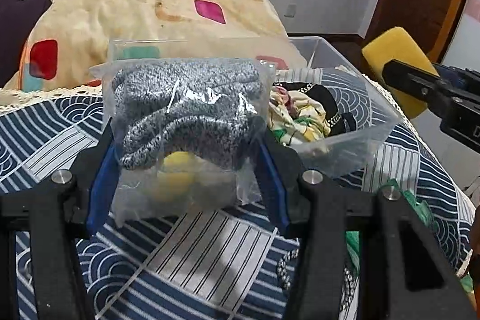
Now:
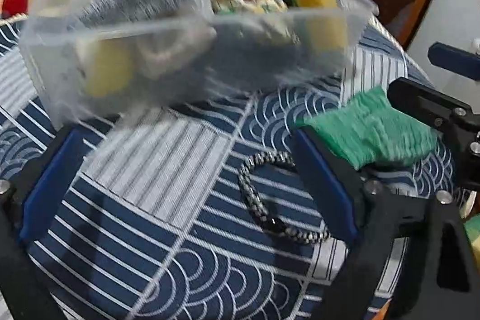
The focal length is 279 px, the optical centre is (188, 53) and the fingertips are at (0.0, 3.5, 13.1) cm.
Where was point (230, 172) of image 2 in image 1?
[270, 264]
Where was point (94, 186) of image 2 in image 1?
[156, 276]
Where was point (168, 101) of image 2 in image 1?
[220, 204]
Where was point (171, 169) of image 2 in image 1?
[222, 262]
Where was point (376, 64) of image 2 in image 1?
[394, 156]
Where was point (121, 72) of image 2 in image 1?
[182, 181]
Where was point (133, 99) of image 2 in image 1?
[192, 206]
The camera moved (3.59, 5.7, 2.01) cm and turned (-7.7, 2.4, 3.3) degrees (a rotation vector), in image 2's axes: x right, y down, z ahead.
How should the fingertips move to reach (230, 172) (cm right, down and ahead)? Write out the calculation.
Match in image 1: (270, 264)
Lens distortion: too large to triangulate
Depth by eye ≈ 15.6 cm
Right of the camera ≈ 2.5 cm
Down from the camera ≈ 7.2 cm
From the fingertips = (right, down, depth) - fingertips = (2.5, 7.2, 15.6) - (0.0, 3.5, 13.1) = (2.5, 3.7, 2.5) cm
Would closing now pinch that exact spot? no
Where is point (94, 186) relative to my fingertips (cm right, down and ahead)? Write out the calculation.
Match in image 1: (156, 276)
Lens distortion: too large to triangulate
Depth by eye ≈ 14.4 cm
Right of the camera ≈ -5.5 cm
Down from the camera ≈ 7.8 cm
From the fingertips = (right, down, depth) - fingertips = (-5.5, 7.8, 14.4) - (0.0, 3.5, 13.1) = (-5.5, 4.3, 1.3) cm
Would closing now pinch that exact spot? no
